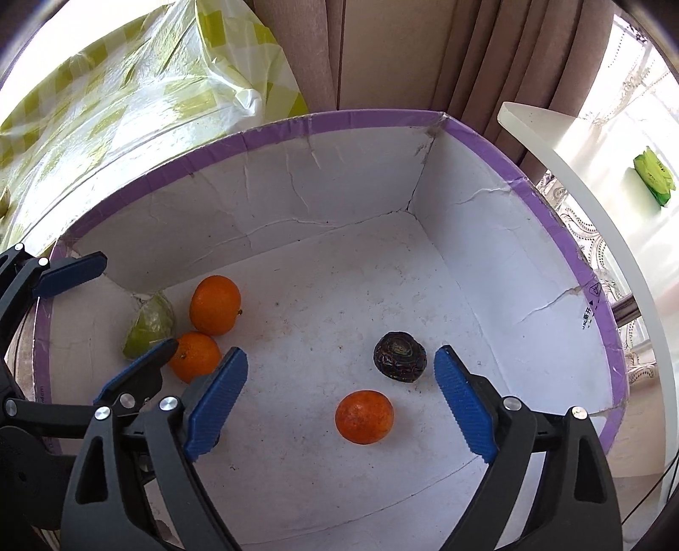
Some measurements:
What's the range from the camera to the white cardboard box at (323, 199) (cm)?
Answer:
About 19.7 cm.
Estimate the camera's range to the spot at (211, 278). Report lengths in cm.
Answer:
About 17.2 cm.
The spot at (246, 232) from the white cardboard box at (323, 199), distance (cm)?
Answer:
About 6.5 cm.
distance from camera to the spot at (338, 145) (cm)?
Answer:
About 15.7 cm.
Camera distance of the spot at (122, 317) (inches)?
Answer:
About 6.3 in.
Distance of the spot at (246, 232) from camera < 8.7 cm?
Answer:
No.
